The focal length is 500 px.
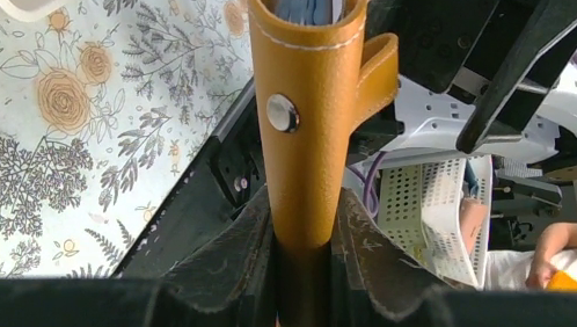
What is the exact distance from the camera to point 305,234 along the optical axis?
4.02 inches

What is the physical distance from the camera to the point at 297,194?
9.5 centimetres

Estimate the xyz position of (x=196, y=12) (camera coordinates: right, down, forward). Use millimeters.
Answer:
(-87, -144, 471)

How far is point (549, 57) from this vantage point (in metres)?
0.198

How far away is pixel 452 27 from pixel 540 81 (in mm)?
44

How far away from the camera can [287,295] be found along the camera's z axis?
11.6 cm

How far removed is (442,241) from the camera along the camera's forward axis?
878 millimetres

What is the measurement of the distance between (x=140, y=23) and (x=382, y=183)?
623 millimetres

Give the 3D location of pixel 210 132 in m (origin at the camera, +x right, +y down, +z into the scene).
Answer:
(-0.072, -0.029, 0.467)

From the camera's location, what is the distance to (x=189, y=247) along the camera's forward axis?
414 mm

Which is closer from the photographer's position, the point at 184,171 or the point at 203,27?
the point at 184,171

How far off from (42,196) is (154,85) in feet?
0.453

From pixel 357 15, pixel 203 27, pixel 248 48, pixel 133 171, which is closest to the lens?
pixel 357 15

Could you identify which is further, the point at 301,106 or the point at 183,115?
the point at 183,115

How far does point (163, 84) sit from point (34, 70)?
0.122 meters

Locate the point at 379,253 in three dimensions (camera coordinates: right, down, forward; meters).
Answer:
(0.017, 0.016, 0.092)

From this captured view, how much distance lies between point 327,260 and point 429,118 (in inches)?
15.34

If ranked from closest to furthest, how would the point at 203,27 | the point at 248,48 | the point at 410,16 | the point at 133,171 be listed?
the point at 410,16, the point at 133,171, the point at 203,27, the point at 248,48

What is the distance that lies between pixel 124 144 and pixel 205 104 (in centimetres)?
11.7

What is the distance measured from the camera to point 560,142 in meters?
0.506

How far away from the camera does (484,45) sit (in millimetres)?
215

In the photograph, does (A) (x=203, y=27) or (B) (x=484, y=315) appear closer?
(B) (x=484, y=315)

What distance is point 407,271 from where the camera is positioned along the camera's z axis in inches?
3.23
